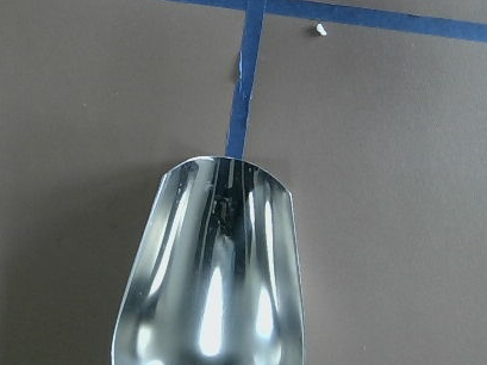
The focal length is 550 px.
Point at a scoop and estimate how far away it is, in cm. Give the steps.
Pixel: (208, 311)
Opposite edges: (126, 288), (301, 288)
Apparent size = 301 - 126 = 175 px
Physical size ≈ 9.5 cm
Distance = focal length × physical size / apparent size = 550 × 9.5 / 175 = 29.9 cm
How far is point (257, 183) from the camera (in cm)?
30.8
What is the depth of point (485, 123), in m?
0.31
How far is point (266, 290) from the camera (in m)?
0.30
